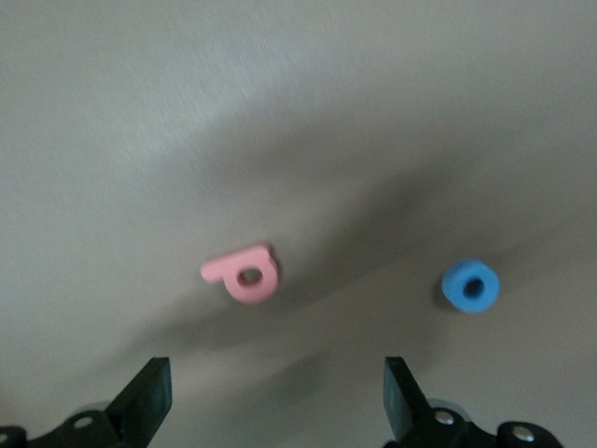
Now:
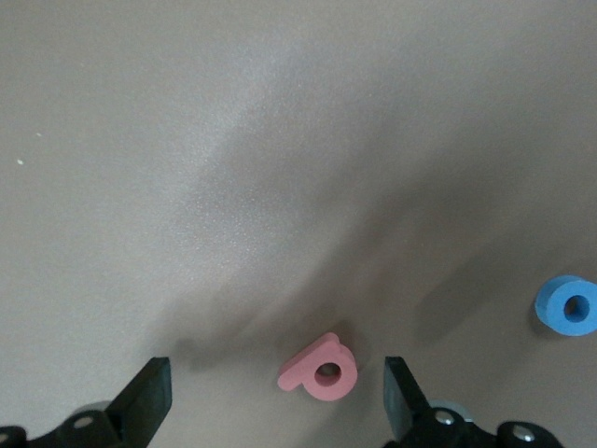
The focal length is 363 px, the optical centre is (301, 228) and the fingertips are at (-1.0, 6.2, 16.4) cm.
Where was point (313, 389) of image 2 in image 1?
[232, 286]
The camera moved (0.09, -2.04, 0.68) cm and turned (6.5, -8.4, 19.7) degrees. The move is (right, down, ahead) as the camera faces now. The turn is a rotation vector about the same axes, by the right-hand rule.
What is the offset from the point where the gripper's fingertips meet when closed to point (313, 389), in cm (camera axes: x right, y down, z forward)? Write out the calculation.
Match in image 1: (232, 286)
Lens distortion: small
Corrected for the turn = (232, 286) rotated by (-6.5, 8.4, -19.7) degrees = (315, 339)
Parallax in y = 339 − 389 = -50 px
Pixels from centre = 339 − 228 = 111 px
Depth = (focal length × move down − pixels from centre × move ahead) / parallax = (363 × (-2.04) − 111 × 0.68) / (-50) = (-740.52 − 75.48) / (-50) = -816 / (-50) = 16.3 cm
Right of the camera = (x − centre x) × depth / focal length = (313 − 301) × 16.3 / 363 = 0.5 cm
Down from the camera = (y − centre y) × depth / focal length = (389 − 228) × 16.3 / 363 = 7.2 cm
From the fingertips = (right, down, depth) − fingertips = (0.5, 7.2, 16.3) − (-1.0, 6.2, 16.4) = (1.5, 1.0, -0.1) cm
Would closing now pinch that exact spot? maybe
